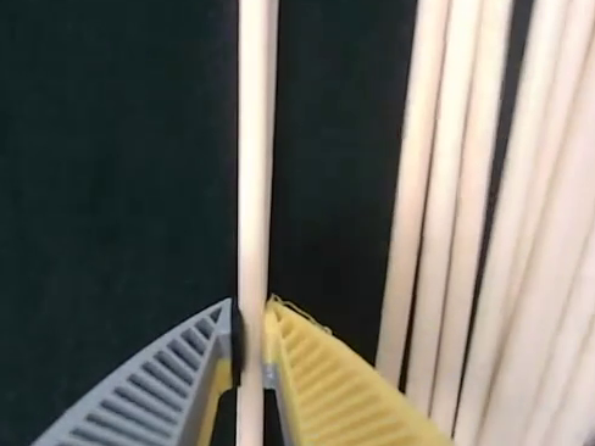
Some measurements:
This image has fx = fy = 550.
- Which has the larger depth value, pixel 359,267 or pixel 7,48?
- Pixel 359,267, it's more distant.
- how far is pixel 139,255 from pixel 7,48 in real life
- It's about 5.1 cm.
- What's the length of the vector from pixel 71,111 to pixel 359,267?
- It's about 7.4 cm.
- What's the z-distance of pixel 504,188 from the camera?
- 12.3 cm.
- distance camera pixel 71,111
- I'd estimate 11.5 cm.
